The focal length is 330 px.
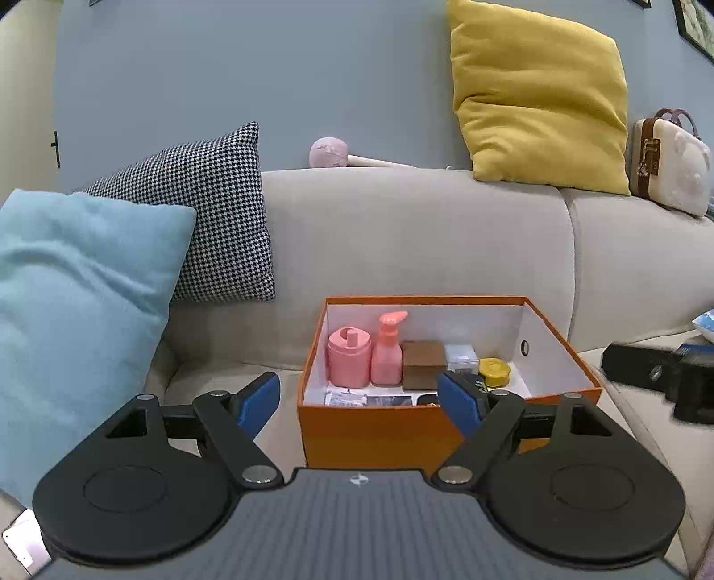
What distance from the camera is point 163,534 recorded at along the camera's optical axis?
0.037 m

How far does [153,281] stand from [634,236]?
2.651 ft

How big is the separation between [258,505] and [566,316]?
59.1cm

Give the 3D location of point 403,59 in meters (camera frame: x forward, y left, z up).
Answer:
(0.521, -0.086, 0.465)

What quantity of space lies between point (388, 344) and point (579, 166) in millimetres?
477

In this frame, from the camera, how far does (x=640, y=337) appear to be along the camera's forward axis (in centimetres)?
50.1

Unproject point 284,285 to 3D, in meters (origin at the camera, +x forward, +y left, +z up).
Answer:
(0.480, 0.111, 0.016)

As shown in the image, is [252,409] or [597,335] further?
[597,335]

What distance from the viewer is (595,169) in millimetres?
479

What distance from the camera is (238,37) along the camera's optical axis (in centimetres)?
49.2

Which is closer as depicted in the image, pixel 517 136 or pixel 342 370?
pixel 342 370

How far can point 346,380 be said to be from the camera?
16.39 inches

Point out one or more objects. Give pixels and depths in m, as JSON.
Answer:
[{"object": "orange box", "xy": [384, 431], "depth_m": 0.254}, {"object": "pink pump bottle", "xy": [387, 353], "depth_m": 0.415}]

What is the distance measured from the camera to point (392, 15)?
47.9cm

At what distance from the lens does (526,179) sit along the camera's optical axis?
48.9 centimetres

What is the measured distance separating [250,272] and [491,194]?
15.26 inches

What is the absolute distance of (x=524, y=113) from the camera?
0.455 metres

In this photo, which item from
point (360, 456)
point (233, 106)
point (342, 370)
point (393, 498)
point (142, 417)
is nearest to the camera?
point (393, 498)
